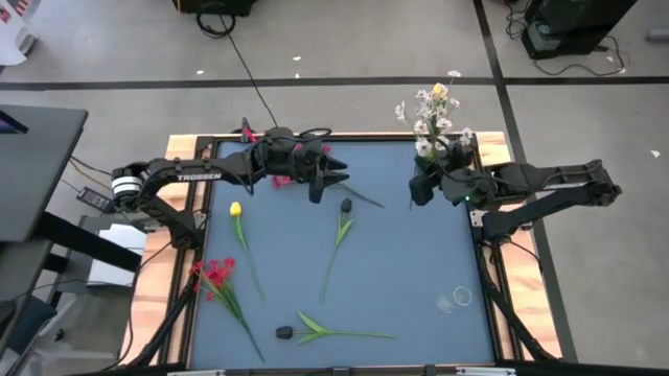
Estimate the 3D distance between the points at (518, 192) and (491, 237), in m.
0.331
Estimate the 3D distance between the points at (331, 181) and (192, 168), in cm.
31.8
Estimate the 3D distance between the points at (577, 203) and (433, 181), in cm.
33.7
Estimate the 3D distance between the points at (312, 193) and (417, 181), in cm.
23.7
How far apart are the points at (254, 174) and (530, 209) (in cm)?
69.2
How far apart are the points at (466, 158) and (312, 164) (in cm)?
35.8
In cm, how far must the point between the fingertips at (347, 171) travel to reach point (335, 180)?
4.6
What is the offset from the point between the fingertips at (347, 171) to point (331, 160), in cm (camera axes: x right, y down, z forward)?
-4.0, -2.9, -0.3
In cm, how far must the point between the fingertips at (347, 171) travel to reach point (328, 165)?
5.2
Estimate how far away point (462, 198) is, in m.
0.620
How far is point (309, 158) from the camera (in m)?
0.771
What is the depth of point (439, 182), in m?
0.744
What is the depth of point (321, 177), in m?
0.787
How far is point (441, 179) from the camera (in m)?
0.736
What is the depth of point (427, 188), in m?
0.725
